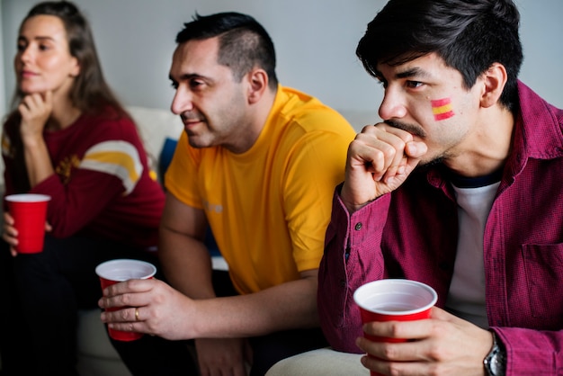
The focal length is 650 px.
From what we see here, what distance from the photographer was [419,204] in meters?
1.33

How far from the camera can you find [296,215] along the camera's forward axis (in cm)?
145

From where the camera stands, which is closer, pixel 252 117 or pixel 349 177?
pixel 349 177

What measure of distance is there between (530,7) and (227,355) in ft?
4.72

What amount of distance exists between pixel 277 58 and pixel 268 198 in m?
1.16

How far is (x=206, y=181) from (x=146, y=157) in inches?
20.3

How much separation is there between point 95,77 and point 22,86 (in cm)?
25

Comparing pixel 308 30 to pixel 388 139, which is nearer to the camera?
pixel 388 139

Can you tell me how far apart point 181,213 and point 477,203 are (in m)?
0.88

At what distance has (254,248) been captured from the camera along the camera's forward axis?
1647 mm

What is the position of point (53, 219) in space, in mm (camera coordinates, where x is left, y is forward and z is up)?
(705, 1997, -99)

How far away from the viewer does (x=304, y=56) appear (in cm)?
257

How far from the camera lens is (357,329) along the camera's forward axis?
128 centimetres

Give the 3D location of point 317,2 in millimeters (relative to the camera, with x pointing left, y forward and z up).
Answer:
(-138, 2504, 720)

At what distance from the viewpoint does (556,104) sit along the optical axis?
2.11 meters

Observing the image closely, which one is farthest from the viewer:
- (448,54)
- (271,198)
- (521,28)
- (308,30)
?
(308,30)

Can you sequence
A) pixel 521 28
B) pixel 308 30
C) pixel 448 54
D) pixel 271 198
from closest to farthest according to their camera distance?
1. pixel 448 54
2. pixel 271 198
3. pixel 521 28
4. pixel 308 30

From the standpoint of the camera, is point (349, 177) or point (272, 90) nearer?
point (349, 177)

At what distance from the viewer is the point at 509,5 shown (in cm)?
121

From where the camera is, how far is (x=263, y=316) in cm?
148

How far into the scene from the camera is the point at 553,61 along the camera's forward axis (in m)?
2.07

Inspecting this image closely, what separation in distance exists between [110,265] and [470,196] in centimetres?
83

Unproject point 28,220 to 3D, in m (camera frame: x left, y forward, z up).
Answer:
(0.69, 1.77, -0.09)
